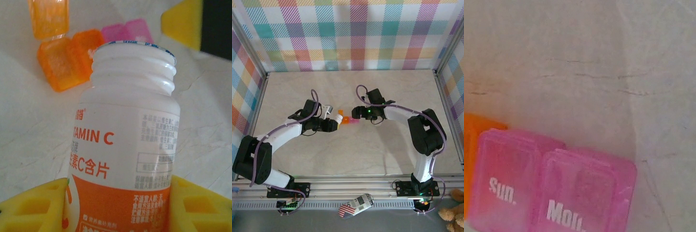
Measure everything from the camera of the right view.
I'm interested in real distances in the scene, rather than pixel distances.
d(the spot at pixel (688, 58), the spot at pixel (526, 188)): 7 centimeters
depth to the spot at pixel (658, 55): 13 centimeters
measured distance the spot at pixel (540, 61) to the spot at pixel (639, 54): 4 centimeters
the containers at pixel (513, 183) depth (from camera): 13 centimeters
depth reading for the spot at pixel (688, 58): 13 centimeters
